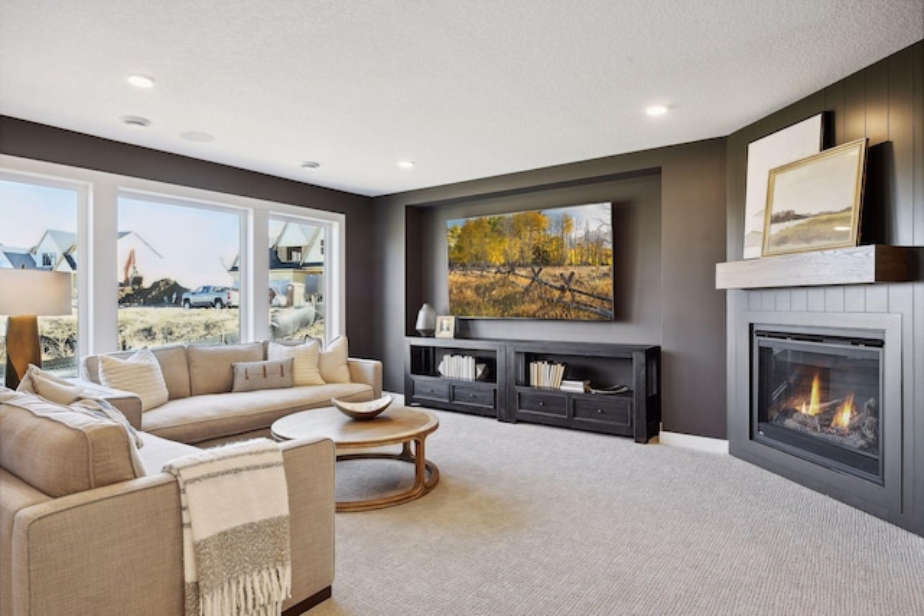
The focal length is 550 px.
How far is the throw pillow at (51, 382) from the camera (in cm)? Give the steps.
Edges: (25, 372), (84, 398)
Real span: about 31.0 cm
Span in pixels = sqrt((84 - 25)^2 + (398 - 372)^2) = 64 px
Distance = focal length * real span / span in pixels = 550 * 31.0 / 64 = 266.4 cm
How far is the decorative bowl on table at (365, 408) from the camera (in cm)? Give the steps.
Edges: (333, 405), (393, 401)
Real span: about 38.0 cm
Span in pixels = sqrt((393 - 333)^2 + (405 - 401)^2) = 60 px
Distance = focal length * real span / span in pixels = 550 * 38.0 / 60 = 348.3 cm
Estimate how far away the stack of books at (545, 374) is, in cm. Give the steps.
Edges: (529, 374), (565, 374)
Real span: about 33.6 cm
Span in pixels = 565 - 529 = 36 px
Distance = focal length * real span / span in pixels = 550 * 33.6 / 36 = 513.3 cm
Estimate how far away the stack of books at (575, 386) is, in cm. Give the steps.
Edges: (560, 386), (591, 388)
Real span: about 27.8 cm
Span in pixels = sqrt((591 - 560)^2 + (388 - 386)^2) = 31 px
Distance = focal length * real span / span in pixels = 550 * 27.8 / 31 = 493.2 cm
